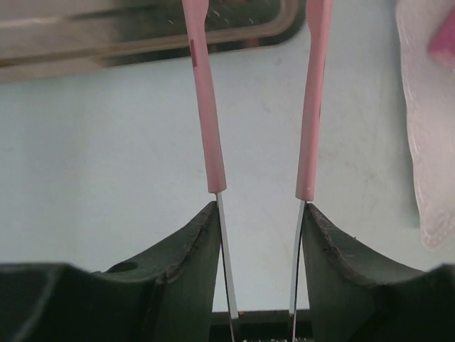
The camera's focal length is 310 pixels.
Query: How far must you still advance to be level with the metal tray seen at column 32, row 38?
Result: 5.8 inches.
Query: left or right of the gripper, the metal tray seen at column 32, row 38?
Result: Left.
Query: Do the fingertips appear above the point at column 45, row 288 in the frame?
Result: Yes.
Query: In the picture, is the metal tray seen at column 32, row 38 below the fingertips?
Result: No.
